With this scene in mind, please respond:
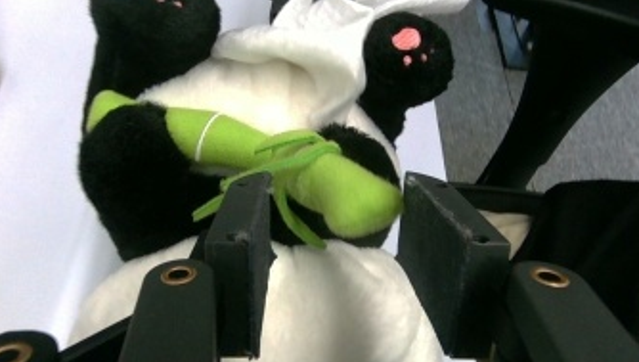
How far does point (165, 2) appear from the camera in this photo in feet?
0.471

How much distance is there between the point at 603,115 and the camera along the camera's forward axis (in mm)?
1234

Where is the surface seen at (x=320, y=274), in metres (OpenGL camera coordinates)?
(0.000, -0.028, -0.125)

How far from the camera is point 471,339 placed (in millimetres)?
80

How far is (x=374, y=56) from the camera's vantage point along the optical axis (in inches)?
6.87

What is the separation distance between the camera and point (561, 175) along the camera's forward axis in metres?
1.126

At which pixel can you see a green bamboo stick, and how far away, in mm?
(278, 154), 136 mm

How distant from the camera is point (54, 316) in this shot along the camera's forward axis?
0.696 feet

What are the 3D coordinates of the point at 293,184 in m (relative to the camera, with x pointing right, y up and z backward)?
(-0.008, -0.001, -0.128)

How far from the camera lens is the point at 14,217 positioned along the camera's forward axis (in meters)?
0.234

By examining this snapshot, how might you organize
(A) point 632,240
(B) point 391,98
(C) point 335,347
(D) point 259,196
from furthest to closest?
(A) point 632,240 → (B) point 391,98 → (C) point 335,347 → (D) point 259,196

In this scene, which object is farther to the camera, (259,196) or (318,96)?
(318,96)

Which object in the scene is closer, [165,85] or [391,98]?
[165,85]

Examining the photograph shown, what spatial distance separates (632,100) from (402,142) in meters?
1.333

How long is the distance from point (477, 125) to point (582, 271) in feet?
3.051

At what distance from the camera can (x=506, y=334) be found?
7.3 centimetres

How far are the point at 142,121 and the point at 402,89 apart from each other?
4.09 inches

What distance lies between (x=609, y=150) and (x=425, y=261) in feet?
4.403
